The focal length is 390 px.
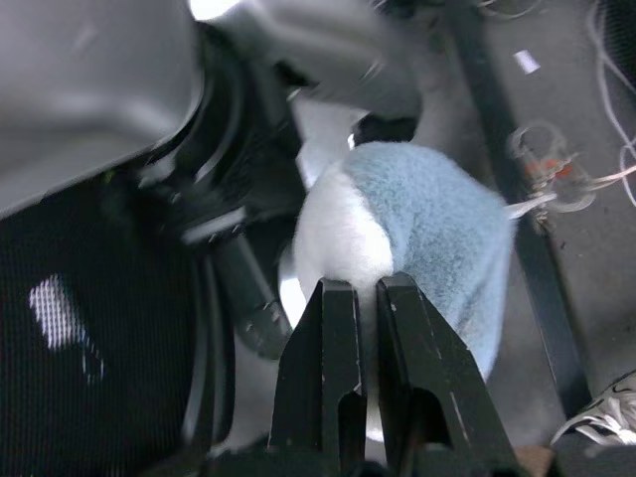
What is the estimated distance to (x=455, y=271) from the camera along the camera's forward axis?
0.109 meters

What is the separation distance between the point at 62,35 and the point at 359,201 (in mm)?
94

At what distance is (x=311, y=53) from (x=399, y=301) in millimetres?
252

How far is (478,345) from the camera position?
110 mm

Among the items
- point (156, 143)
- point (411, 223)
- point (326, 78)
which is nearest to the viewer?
point (411, 223)

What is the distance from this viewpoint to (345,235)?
9.5cm

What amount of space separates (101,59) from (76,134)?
0.027 m

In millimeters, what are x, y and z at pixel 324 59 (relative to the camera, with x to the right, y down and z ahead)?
(9, -135, 295)

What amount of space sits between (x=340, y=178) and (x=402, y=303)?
0.134 ft

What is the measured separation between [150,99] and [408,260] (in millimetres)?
104

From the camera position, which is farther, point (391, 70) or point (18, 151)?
point (391, 70)

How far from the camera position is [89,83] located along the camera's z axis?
0.390 ft

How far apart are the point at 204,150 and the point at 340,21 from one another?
0.167 m

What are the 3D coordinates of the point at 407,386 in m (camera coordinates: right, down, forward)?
(0.016, 0.024, 0.064)

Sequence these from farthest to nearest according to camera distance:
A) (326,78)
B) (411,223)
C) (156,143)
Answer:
(326,78) > (156,143) > (411,223)

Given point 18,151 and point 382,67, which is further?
point 382,67

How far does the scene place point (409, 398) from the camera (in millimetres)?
64

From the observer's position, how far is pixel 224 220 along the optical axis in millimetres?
217

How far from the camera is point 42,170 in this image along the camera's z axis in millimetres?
133

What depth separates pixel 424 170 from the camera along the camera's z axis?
11.5 centimetres

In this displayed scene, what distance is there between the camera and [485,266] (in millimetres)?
112

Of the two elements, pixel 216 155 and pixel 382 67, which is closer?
pixel 216 155

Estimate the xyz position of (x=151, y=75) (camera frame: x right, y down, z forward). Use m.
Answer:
(-0.055, -0.055, 0.132)
